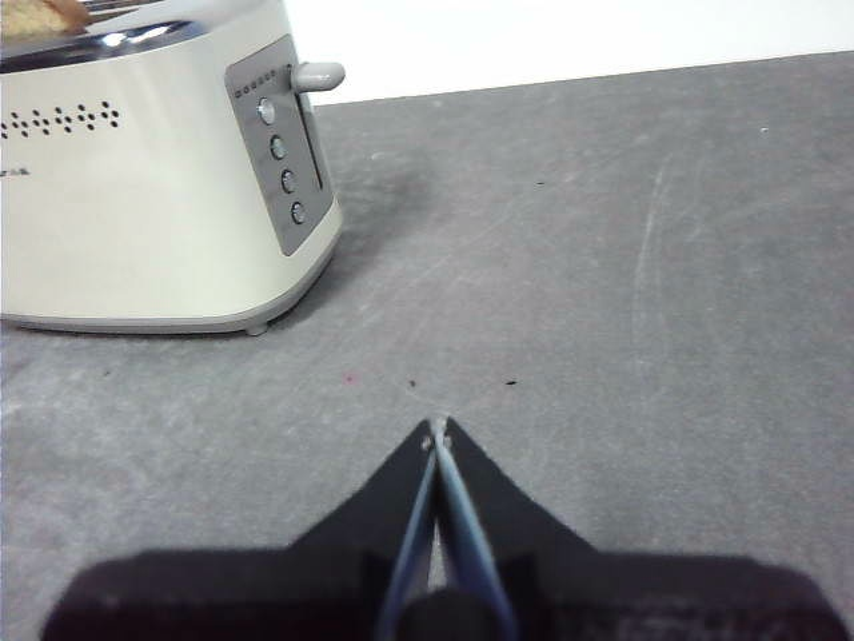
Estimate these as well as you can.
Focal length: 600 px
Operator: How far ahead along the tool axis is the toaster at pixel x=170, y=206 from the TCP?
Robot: 21.4 cm
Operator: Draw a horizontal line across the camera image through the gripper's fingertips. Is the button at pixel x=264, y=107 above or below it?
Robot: Above
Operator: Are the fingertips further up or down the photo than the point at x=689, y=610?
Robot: Up
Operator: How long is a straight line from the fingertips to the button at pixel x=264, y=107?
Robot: 27.4 cm
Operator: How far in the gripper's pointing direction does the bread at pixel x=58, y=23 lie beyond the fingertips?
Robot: 22.9 cm
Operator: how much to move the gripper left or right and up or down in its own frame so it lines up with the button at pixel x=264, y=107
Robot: 9.6 cm left, 6.0 cm up
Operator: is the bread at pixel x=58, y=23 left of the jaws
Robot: Yes
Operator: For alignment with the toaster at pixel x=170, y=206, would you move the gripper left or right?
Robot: Left
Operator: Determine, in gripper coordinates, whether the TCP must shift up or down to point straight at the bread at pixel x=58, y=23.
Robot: Up
